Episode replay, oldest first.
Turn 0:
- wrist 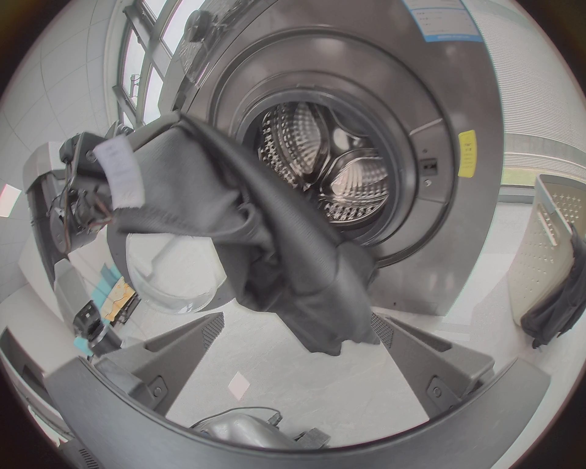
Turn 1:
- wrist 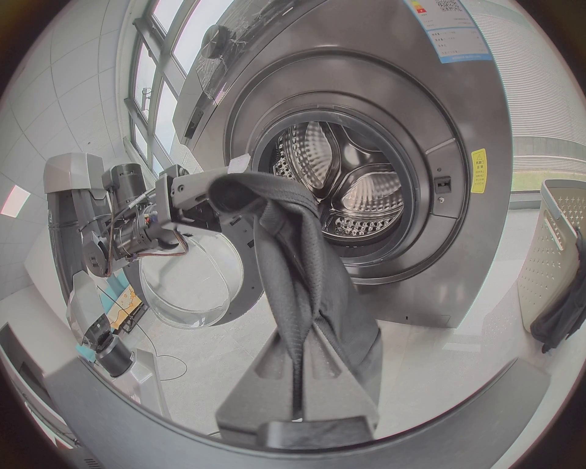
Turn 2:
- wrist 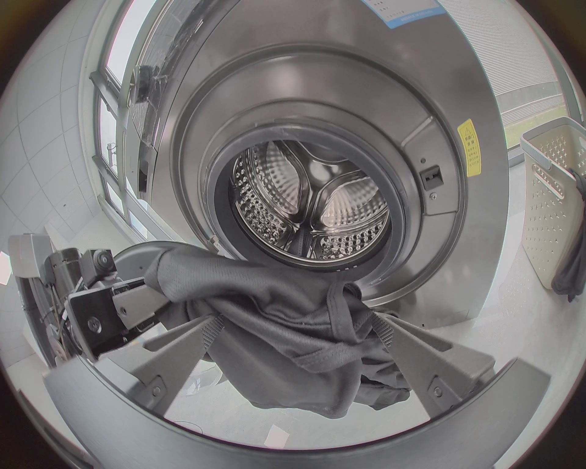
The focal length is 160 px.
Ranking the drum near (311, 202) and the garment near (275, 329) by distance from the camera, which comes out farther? drum
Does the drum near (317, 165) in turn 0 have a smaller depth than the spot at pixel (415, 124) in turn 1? No.
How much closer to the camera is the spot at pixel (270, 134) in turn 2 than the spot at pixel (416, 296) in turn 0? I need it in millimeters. 175
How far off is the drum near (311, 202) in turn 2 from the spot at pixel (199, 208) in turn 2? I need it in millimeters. 356
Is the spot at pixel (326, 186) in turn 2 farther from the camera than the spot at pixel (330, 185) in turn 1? No.
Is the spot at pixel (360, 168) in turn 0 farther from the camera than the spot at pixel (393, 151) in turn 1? Yes.
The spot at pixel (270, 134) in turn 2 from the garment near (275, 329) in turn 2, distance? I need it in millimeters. 172
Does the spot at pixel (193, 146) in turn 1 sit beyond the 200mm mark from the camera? Yes.
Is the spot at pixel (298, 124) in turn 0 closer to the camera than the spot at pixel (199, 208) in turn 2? No.
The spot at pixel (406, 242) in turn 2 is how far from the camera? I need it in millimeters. 182
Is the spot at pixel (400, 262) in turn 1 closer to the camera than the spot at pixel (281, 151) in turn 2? Yes.
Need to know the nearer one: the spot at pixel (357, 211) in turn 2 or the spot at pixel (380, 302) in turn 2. spot at pixel (380, 302) in turn 2
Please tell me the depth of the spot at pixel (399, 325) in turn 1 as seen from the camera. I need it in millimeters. 415
